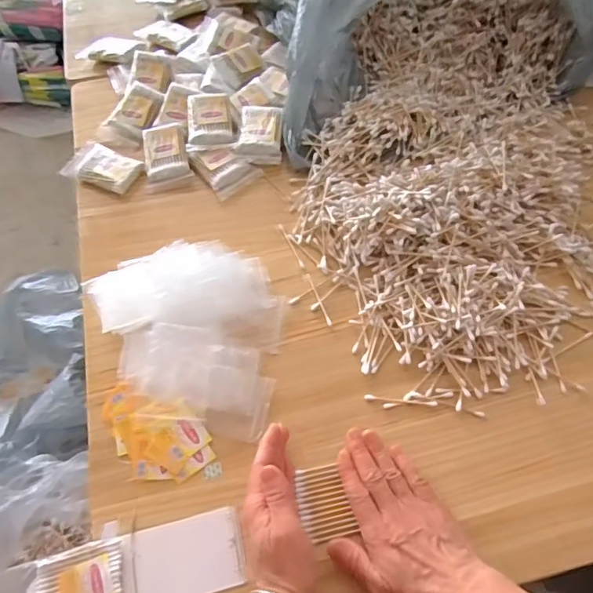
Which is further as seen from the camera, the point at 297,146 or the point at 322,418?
the point at 297,146

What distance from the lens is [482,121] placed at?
657 mm

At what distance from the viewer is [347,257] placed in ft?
1.853

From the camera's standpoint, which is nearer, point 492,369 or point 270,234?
point 492,369

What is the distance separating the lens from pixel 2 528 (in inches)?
28.27

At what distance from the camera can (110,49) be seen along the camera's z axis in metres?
0.742

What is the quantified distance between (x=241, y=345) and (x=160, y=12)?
59.5 centimetres

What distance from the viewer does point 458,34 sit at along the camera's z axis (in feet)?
2.317

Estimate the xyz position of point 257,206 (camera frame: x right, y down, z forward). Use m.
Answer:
(-0.048, -0.110, 0.623)

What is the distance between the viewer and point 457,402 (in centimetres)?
48.7

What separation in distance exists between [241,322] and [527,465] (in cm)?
30.3

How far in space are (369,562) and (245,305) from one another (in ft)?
0.873

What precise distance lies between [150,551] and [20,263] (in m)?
1.082

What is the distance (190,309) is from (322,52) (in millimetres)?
371

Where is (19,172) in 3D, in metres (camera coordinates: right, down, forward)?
(-0.742, -0.330, 1.356)

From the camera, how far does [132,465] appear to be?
46.4cm

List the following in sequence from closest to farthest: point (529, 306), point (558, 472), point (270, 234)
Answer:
point (558, 472) → point (529, 306) → point (270, 234)

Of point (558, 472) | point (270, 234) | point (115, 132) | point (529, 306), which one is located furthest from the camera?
point (115, 132)

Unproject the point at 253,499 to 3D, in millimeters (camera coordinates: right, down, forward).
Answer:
(-34, 160, 399)

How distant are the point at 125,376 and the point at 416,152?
0.434 m

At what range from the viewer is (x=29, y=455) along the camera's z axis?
81.5 centimetres

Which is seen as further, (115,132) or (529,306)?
(115,132)

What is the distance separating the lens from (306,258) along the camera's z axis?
584 mm
